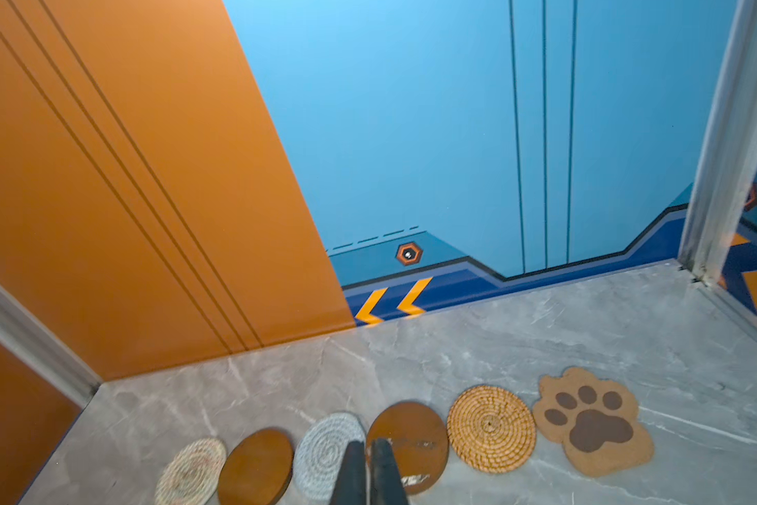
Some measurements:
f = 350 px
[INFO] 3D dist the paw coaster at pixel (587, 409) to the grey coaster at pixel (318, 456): 35 centimeters.
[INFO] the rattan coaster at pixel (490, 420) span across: 11 centimeters.
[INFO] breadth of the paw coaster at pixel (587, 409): 11 centimeters.
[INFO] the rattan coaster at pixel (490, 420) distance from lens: 45 centimeters.
